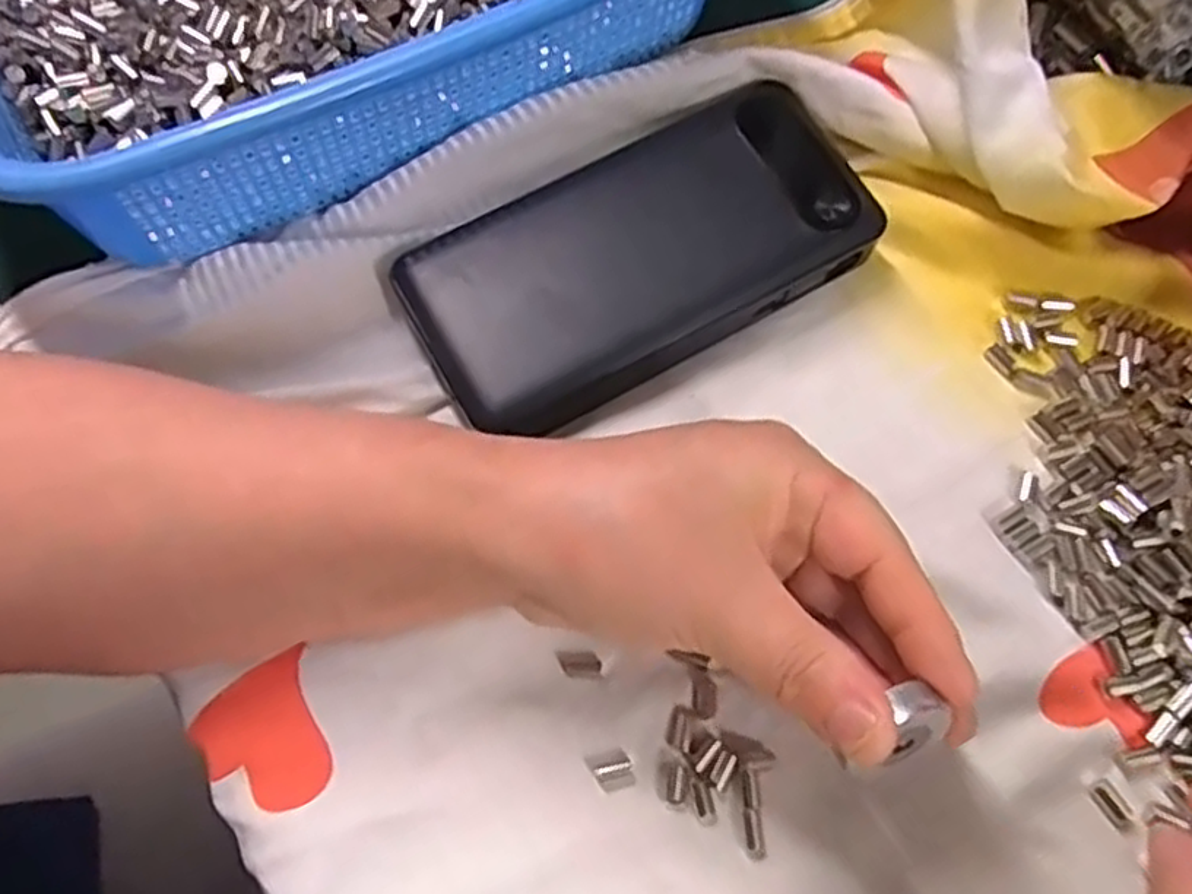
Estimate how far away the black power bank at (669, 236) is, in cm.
30.5
